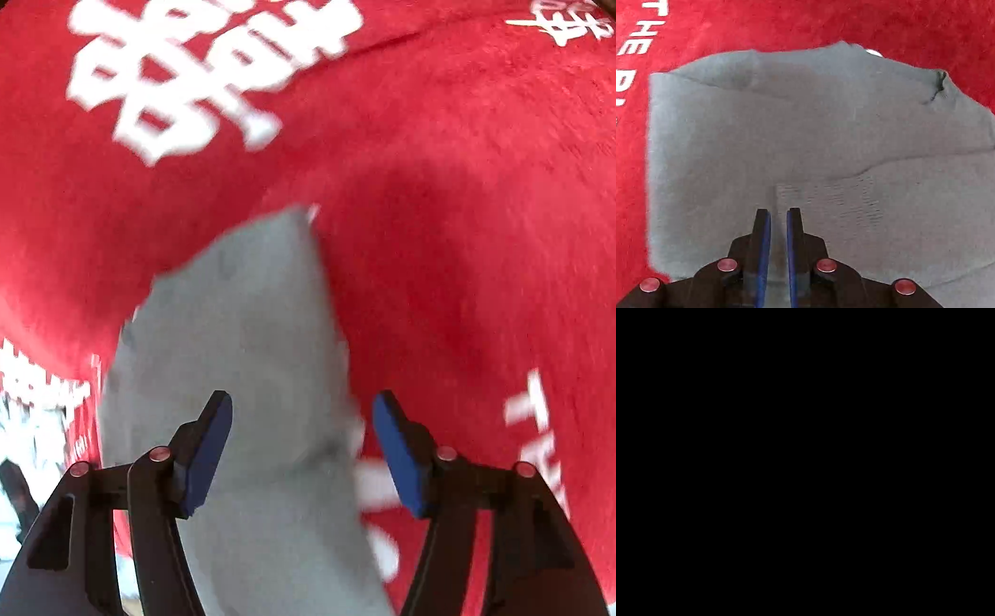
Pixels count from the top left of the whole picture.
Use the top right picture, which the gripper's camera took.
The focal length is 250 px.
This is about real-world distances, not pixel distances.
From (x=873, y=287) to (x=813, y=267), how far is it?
22 mm

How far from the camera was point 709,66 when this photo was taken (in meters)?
0.199

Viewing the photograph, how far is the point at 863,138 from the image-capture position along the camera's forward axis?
8.56 inches

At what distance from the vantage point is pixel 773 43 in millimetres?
240

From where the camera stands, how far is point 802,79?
0.221 m

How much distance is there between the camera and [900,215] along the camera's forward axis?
190 mm

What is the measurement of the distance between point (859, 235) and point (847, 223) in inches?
0.51

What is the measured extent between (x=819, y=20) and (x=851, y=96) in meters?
0.086

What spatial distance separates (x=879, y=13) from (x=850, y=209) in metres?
0.185

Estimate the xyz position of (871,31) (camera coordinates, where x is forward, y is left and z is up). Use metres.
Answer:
(0.239, -0.072, 0.129)

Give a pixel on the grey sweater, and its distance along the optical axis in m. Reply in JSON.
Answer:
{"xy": [819, 134], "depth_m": 0.206}

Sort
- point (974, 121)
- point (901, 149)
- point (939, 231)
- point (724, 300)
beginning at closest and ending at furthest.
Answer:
point (724, 300)
point (939, 231)
point (901, 149)
point (974, 121)

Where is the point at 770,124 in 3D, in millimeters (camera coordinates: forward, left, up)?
(196, 28, 23)

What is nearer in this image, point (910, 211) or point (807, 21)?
point (910, 211)

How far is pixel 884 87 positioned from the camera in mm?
248

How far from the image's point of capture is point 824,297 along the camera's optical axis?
2.88 inches

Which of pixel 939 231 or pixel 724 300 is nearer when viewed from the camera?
pixel 724 300

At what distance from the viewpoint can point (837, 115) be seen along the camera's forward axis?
0.714ft
